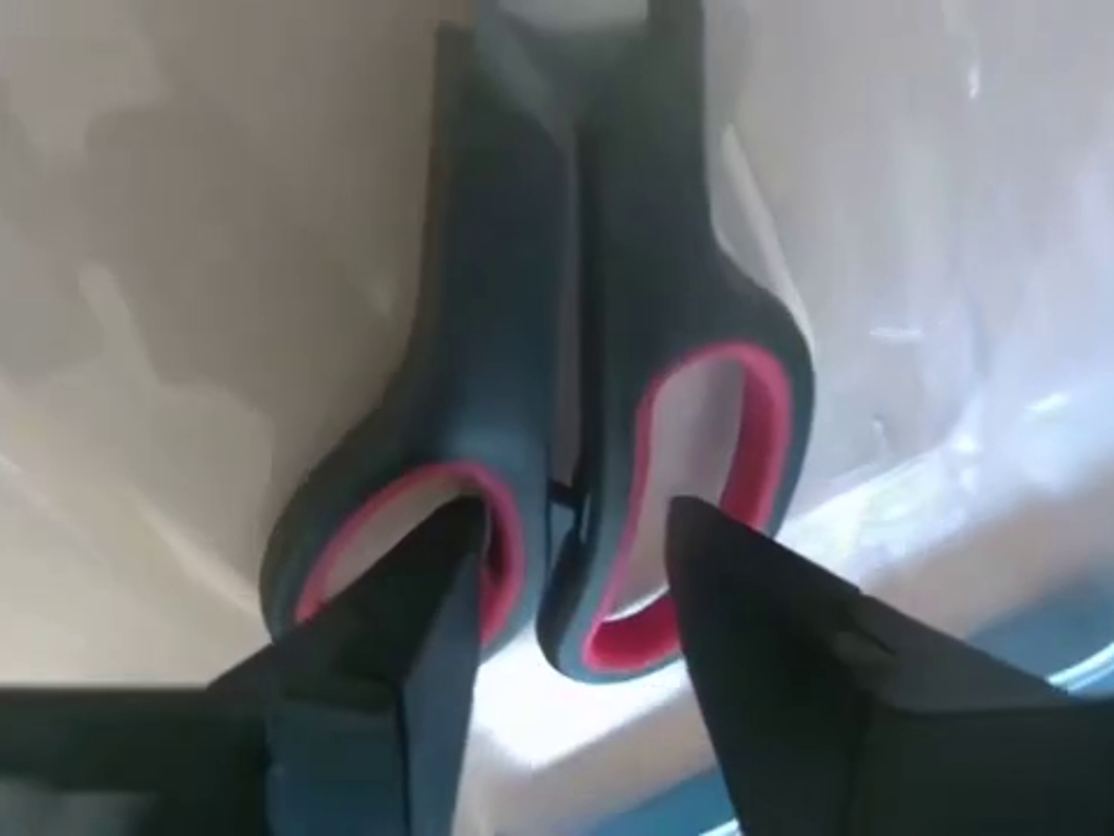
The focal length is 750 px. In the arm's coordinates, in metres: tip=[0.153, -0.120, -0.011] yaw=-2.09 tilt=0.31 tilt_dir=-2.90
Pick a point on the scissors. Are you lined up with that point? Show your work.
Scissors: pixel (551, 398)
Spot straight below the gripper: (560, 538)
Error right in the picture ≈ -0.003 m
Error up in the picture ≈ 0.023 m
Picture right, in the arm's axes = (cos(yaw), sin(yaw)) = (cos(-2.09), sin(-2.09)) = (-0.496, -0.868)
Picture up, in the arm's axes = (-sin(yaw), cos(yaw)) = (0.868, -0.496)
Move = error right × picture right + error up × picture up = -0.003 × (-0.496, -0.868) + 0.023 × (0.868, -0.496) = (0.021, -0.009) m
Goal = tip + move = (0.153, -0.120) + (0.021, -0.009) = (0.174, -0.129) m
Distance to move = √(0.021² + (-0.009)²) = 0.023 m
Lined up (within 0.02 m)? 0.023 ≥ 0.02, so no
